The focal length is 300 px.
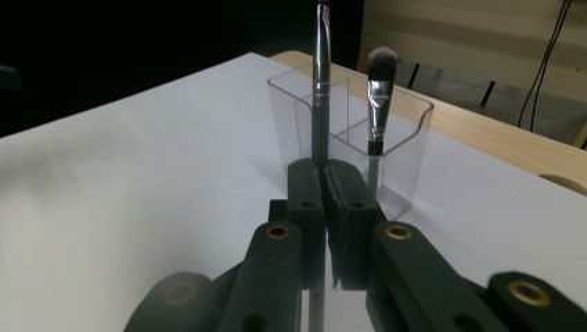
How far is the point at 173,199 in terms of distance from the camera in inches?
12.00

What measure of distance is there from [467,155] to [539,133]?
1.393 meters

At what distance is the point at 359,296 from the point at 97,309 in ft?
0.632

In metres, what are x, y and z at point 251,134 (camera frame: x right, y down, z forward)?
(-0.053, -0.038, 0.382)

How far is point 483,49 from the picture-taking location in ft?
4.025

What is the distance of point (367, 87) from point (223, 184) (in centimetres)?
17.4

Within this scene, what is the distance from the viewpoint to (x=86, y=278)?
24.3 cm

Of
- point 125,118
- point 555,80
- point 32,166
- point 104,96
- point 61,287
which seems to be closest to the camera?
point 61,287

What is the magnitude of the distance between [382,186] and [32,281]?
293 mm

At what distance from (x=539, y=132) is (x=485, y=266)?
1.507 meters

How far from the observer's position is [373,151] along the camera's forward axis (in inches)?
9.10

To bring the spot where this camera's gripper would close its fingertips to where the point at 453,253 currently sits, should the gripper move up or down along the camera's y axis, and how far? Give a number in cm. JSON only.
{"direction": "down", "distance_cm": 6.0}

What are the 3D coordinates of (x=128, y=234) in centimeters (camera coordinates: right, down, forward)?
(-15.2, 6.4, 27.6)

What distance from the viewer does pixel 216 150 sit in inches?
14.38

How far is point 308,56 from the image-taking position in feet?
2.078

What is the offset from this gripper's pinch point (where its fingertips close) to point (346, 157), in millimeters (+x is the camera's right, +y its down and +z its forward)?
(29, -12, 98)

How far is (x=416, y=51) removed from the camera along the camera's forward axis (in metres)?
1.459

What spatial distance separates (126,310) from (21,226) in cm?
17.6

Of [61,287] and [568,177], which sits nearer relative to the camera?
[61,287]

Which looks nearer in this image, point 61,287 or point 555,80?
point 61,287

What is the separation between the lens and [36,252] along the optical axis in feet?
0.890

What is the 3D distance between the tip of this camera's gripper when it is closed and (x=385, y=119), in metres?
0.138

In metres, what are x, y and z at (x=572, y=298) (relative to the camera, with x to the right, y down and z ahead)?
(0.178, 0.085, 0.191)

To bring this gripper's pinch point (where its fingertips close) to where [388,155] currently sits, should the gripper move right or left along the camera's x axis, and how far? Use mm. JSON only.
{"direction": "right", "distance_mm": 53}

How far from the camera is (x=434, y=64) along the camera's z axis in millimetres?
1423

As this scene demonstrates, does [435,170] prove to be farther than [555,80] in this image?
No

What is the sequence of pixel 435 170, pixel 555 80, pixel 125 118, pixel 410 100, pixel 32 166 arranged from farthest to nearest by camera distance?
1. pixel 555 80
2. pixel 125 118
3. pixel 32 166
4. pixel 435 170
5. pixel 410 100
